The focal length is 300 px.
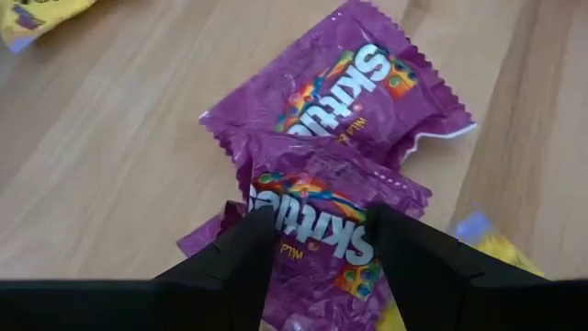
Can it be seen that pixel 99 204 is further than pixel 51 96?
No

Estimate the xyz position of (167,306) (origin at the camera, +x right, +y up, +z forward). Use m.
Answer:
(-0.016, -0.017, 0.036)

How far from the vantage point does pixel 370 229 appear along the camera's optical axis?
0.098 metres

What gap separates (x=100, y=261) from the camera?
0.117m

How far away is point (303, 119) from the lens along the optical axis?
0.358 feet

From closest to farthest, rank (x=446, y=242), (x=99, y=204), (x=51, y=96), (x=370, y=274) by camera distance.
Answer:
(x=446, y=242) < (x=370, y=274) < (x=99, y=204) < (x=51, y=96)

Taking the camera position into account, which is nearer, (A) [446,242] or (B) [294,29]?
(A) [446,242]

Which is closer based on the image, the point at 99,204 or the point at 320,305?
the point at 320,305

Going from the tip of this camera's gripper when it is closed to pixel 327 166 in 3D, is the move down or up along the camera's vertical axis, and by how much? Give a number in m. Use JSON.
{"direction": "up", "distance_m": 0.020}

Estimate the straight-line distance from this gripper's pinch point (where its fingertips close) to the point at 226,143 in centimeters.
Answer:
4.6

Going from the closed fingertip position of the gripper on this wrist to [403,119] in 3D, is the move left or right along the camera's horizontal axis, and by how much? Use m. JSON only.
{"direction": "right", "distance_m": 0.028}

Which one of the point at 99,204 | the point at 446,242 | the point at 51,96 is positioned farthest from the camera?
the point at 51,96

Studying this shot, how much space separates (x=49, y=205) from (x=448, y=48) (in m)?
0.183

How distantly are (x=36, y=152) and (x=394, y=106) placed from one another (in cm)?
15.9

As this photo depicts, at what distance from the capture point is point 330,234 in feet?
0.323

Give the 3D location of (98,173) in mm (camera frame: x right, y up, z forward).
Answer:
(-86, -2, 129)

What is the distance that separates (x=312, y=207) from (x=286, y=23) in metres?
0.090

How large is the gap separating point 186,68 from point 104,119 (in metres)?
0.045

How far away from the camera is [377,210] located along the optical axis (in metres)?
0.097

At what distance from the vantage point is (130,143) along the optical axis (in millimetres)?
131

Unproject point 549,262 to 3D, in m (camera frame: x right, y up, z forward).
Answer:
(0.083, -0.031, 0.096)

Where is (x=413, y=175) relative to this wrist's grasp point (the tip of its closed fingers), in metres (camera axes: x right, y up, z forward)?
(0.033, 0.017, 0.001)

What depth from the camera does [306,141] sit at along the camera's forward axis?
0.341 ft

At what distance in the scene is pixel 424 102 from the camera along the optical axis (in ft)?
0.343

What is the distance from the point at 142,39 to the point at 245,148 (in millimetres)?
91

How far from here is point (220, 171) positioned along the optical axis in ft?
0.398

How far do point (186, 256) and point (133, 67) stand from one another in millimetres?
95
